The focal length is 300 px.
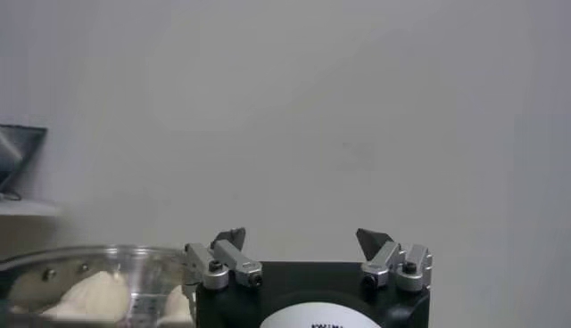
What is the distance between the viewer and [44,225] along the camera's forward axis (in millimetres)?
899

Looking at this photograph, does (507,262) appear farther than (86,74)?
No

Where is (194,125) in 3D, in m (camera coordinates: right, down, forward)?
(-0.236, -0.105, 0.736)

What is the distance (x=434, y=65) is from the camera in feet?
1.767

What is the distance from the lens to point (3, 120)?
3.489ft

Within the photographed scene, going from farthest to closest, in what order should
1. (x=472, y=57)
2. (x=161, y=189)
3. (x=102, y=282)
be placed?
1. (x=161, y=189)
2. (x=472, y=57)
3. (x=102, y=282)

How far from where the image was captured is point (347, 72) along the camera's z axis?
60.1 centimetres

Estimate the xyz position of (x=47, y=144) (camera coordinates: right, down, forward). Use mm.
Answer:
(-798, -75, 970)

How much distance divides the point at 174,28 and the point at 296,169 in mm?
559

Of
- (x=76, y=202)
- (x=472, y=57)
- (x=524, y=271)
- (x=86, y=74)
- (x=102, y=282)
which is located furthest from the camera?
(x=86, y=74)

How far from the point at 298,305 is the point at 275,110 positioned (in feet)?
1.832

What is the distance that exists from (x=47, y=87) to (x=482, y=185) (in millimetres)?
1310

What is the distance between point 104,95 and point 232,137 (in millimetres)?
504

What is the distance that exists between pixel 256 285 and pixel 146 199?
70.4 centimetres

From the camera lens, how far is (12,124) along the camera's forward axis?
1.058 m

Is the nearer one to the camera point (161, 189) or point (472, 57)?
point (472, 57)

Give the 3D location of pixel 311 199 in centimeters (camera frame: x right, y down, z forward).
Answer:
(4.5, 6.2, 58.4)

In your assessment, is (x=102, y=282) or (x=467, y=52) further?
(x=467, y=52)

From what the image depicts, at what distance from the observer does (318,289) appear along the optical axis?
0.142m

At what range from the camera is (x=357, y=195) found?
550mm

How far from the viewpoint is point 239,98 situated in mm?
695

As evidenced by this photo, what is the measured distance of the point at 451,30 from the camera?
21.18 inches

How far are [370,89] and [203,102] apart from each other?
0.405 metres
